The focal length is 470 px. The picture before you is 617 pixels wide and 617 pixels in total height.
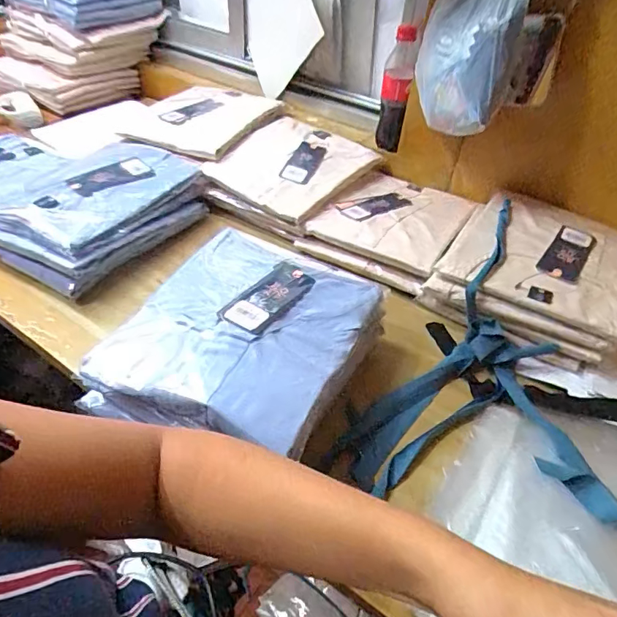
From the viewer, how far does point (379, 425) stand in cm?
50.2

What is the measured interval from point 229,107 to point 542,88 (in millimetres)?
517

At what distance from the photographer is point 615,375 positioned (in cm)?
54.7

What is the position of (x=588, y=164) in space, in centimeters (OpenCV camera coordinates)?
(40.7, -20.9, 69.4)

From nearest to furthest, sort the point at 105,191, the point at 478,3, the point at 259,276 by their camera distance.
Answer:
the point at 259,276, the point at 478,3, the point at 105,191

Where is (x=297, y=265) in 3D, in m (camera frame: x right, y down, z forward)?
(-0.013, -0.049, 0.536)

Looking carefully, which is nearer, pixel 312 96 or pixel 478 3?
pixel 478 3

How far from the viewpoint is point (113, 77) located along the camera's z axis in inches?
42.28

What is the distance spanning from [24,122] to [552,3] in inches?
38.02

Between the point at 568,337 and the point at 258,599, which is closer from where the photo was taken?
the point at 568,337

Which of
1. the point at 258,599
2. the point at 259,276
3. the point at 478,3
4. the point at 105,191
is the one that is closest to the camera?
the point at 259,276

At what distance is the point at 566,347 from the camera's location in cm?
54.3

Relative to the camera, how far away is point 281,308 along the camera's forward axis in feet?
1.564

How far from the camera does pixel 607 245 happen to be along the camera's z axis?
2.073ft

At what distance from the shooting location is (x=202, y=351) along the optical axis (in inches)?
16.48

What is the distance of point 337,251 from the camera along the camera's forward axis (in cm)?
67.4

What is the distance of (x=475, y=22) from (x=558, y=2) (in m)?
0.096

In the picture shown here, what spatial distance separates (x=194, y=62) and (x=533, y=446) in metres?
1.039

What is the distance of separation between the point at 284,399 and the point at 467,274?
1.031ft

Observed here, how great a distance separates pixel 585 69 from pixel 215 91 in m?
0.612

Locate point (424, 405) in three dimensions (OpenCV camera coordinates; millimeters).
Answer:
(129, 109, 529)

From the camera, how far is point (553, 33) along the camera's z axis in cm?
58.6

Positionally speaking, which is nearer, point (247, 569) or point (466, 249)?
point (466, 249)
